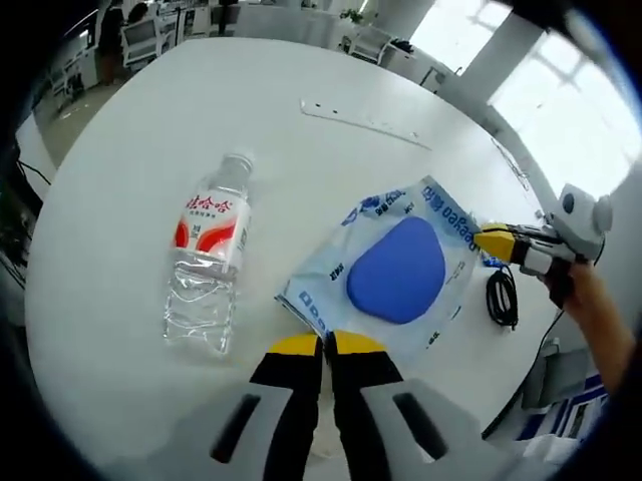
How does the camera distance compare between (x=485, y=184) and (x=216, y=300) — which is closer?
(x=216, y=300)

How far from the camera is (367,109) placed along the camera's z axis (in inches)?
14.97

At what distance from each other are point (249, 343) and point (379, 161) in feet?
0.96

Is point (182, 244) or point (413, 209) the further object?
point (413, 209)

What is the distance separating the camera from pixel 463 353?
205 millimetres

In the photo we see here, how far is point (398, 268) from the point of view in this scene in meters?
0.16

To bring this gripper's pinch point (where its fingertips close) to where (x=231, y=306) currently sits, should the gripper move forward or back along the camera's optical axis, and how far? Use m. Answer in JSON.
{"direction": "forward", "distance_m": 0.021}

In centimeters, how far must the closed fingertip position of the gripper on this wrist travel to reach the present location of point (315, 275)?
2.8

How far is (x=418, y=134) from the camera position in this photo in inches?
16.30

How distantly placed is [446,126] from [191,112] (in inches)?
28.46

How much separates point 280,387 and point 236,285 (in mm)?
116

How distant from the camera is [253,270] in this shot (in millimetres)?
173

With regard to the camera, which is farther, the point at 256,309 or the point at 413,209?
the point at 413,209

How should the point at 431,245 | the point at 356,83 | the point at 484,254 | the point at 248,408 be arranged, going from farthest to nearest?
1. the point at 356,83
2. the point at 484,254
3. the point at 431,245
4. the point at 248,408

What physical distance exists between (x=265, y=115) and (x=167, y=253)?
9.22 inches

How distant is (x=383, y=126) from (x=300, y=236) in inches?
11.98

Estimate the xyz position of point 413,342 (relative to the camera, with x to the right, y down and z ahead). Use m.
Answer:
(0.073, 0.087, 0.151)

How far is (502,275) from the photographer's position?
0.28m

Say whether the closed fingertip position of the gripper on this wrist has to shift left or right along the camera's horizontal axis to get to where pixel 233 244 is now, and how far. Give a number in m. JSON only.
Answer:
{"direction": "left", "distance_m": 0.058}

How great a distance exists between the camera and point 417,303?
0.16 m

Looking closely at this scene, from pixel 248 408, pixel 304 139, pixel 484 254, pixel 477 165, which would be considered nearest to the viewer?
pixel 248 408

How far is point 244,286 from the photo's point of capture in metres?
0.16

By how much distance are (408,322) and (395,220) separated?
0.09 metres

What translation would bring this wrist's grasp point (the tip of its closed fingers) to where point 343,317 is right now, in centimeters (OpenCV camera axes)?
(1.3, -0.1, 0.2)

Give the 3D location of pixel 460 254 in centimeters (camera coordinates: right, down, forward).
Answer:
(14.1, 1.7, 19.0)

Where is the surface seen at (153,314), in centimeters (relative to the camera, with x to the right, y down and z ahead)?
(-14.4, 6.3, 12.3)

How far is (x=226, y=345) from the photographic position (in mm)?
132
